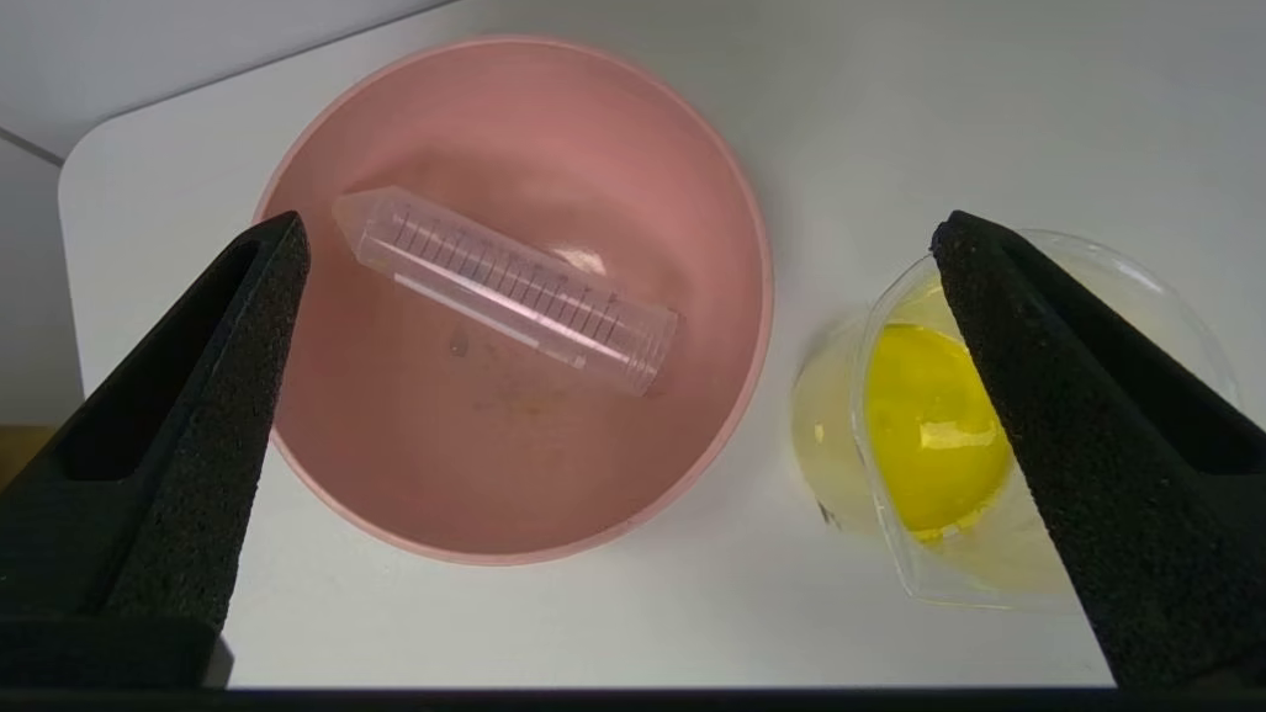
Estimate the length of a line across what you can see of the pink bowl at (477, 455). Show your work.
Real size ≈ 15.1 cm
Edge pixels: (499, 37), (537, 560)
Size in the image = √((537 − 499)² + (560 − 37)²) = 524 px
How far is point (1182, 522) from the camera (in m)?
0.071
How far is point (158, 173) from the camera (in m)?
0.328
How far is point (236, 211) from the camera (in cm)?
32.1
